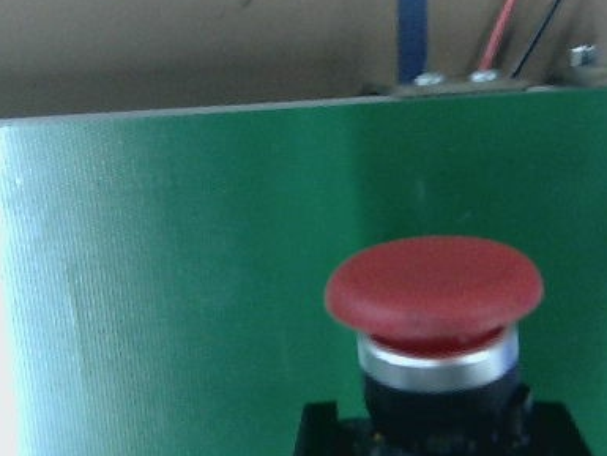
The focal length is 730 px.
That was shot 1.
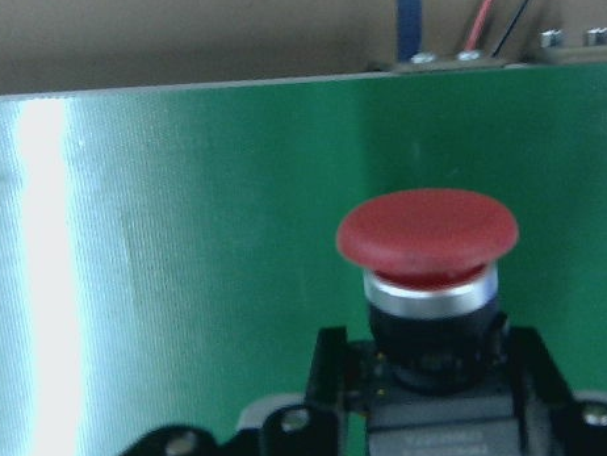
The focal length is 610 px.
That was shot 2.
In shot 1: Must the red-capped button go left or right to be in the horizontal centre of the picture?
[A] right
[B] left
B

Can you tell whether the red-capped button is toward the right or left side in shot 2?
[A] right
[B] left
A

